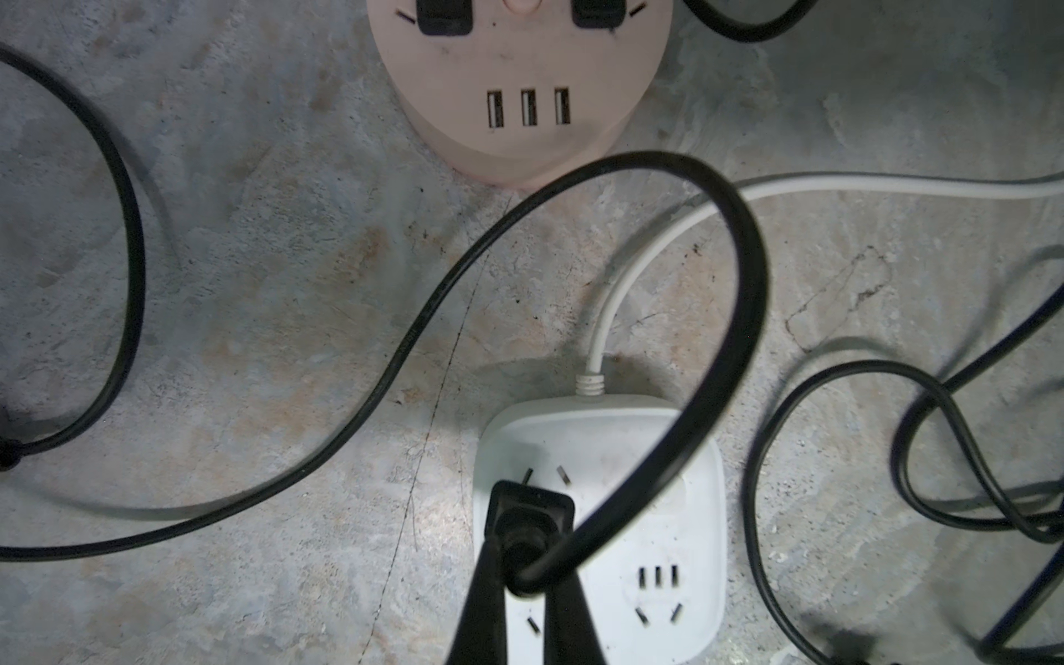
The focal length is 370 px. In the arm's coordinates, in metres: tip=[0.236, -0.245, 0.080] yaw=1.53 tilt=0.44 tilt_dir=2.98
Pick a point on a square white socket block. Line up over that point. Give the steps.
Square white socket block: pixel (582, 441)
Going straight down, the gripper lands at: (518, 482)
Error right in the image ≈ 0.023 m
Error up in the image ≈ 0.013 m
Image right, in the arm's axes = (cos(yaw), sin(yaw)) = (cos(1.53), sin(1.53)) = (0.041, 0.999)
Image up, in the arm's axes = (-sin(yaw), cos(yaw)) = (-0.999, 0.041)
Move = error right × image right + error up × image up = 0.023 × (0.041, 0.999) + 0.013 × (-0.999, 0.041) = (-0.012, 0.024) m
Goal = tip + move = (0.236, -0.245) + (-0.012, 0.024) = (0.224, -0.221) m
Length of the move = √((-0.012)² + 0.024²) = 0.027 m
Lined up before moving (within 0.02 m)? 0.027 ≥ 0.02, so no
